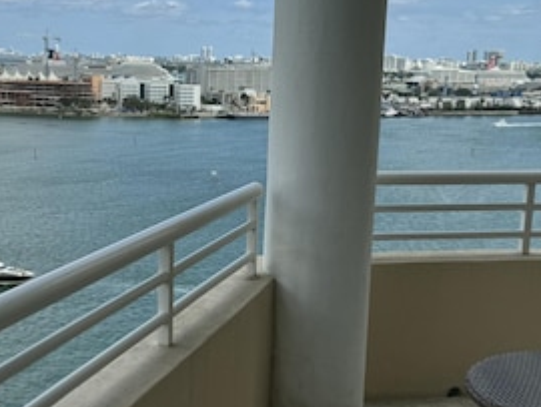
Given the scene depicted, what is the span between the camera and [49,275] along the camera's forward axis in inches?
75.3

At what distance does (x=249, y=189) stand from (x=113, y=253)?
3.98 feet

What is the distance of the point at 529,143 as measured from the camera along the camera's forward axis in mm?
15550

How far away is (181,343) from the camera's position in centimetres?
280

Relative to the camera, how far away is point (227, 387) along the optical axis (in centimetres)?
312

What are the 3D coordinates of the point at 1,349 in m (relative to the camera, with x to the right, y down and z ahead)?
(-3.22, 1.75, 9.93)

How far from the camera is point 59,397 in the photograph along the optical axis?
2.05 m

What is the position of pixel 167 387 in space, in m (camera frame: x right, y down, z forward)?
(-0.31, 0.56, 2.55)

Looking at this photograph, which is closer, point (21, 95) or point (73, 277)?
point (73, 277)

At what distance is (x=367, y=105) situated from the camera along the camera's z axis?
3.39 m

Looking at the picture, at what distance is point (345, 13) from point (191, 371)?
147cm

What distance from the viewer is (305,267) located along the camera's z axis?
3.52 metres

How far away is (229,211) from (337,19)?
837mm

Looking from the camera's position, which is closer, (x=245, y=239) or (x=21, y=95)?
(x=245, y=239)

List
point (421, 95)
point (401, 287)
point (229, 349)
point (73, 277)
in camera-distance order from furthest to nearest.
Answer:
1. point (421, 95)
2. point (401, 287)
3. point (229, 349)
4. point (73, 277)

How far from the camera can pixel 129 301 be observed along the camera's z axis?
7.58ft

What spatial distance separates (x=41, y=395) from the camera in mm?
1968

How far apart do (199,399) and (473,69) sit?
7743 millimetres

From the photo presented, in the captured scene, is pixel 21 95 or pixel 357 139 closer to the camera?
pixel 357 139

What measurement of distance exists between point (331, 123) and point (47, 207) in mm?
16963

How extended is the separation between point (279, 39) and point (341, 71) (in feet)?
0.91

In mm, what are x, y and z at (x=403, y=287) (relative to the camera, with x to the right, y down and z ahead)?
(635, 407, 4162)

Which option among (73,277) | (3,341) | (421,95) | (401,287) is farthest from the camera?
(3,341)
